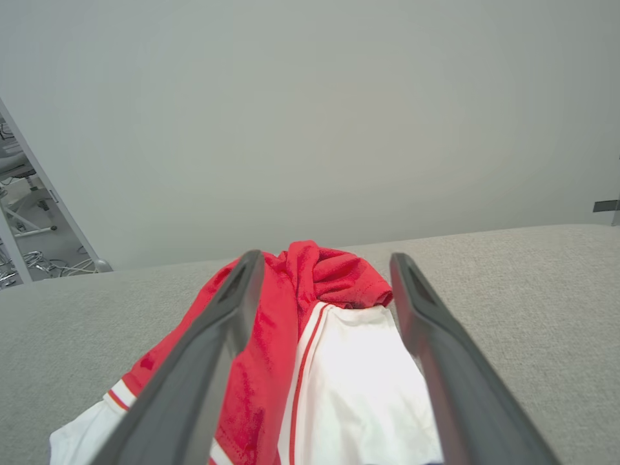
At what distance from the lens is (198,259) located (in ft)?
2.59

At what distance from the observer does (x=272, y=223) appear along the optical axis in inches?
26.98

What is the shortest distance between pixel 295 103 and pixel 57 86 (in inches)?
19.46

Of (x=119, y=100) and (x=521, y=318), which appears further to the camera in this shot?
(x=119, y=100)

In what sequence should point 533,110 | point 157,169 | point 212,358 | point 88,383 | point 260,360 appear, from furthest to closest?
point 157,169, point 533,110, point 88,383, point 260,360, point 212,358

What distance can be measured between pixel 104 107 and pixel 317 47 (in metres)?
0.45

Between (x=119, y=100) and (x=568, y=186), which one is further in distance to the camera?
(x=119, y=100)

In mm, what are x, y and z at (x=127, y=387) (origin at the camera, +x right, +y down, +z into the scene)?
(-149, 128, 257)

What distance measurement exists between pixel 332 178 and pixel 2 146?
2440mm

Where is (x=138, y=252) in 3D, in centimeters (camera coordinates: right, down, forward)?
(-44.6, 5.2, 82.5)

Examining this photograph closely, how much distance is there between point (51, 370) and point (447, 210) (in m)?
0.61

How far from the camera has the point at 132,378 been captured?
10.33 inches

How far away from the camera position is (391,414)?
0.21 meters

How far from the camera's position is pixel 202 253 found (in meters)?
0.78

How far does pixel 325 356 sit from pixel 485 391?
0.674 ft

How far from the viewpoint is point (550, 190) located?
52.5cm

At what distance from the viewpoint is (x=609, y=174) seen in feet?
1.61

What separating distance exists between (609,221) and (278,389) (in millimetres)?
641

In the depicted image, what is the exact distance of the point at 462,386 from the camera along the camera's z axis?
0.06 meters

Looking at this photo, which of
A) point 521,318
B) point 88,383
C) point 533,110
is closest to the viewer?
point 521,318

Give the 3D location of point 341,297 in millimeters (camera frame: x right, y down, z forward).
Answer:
(30, 60, 291)

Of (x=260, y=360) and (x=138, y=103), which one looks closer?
(x=260, y=360)

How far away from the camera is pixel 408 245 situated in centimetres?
41.0
